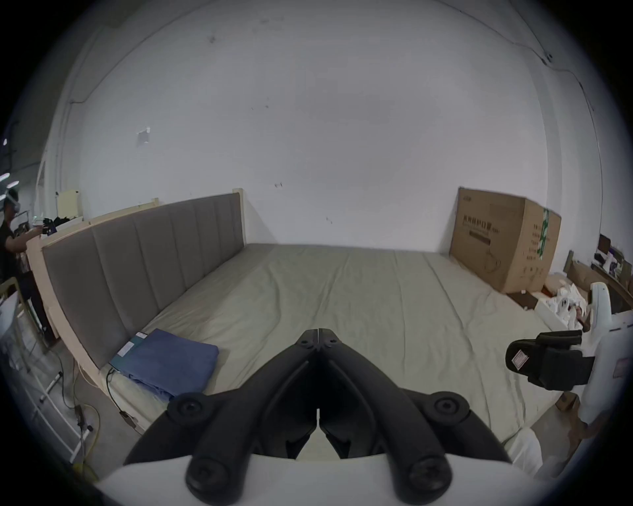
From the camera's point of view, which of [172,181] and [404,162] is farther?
[172,181]

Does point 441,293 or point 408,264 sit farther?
point 408,264

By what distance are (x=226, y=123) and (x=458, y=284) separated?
1713 millimetres

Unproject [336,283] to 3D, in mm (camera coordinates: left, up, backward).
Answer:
(-79, -123, -764)

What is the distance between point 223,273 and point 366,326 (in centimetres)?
67.4

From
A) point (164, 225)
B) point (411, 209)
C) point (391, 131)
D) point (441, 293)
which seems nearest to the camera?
point (164, 225)

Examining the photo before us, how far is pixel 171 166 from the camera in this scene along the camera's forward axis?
3.634 feet

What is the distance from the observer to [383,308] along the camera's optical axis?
60.2 centimetres

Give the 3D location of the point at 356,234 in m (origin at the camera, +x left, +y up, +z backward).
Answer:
(-0.262, 0.131, -1.214)

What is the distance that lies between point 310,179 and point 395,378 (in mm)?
1104

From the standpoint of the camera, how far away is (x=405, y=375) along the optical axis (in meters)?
0.349

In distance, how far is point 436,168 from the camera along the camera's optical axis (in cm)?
100.4

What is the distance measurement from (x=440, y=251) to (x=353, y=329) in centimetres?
109.3

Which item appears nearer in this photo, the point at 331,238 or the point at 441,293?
the point at 441,293

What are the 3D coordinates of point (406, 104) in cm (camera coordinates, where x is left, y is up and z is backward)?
(-58.4, 96.7, -86.9)

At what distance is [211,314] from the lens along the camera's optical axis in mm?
528

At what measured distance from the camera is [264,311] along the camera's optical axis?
57.7 centimetres

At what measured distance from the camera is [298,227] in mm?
1231

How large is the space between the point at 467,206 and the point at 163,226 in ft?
5.369

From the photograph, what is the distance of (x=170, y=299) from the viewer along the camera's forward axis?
55.9 cm

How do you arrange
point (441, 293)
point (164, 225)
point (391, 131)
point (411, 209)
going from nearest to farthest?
point (164, 225) < point (441, 293) < point (391, 131) < point (411, 209)

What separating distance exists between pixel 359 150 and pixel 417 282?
83.3 centimetres

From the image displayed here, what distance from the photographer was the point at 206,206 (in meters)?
0.775
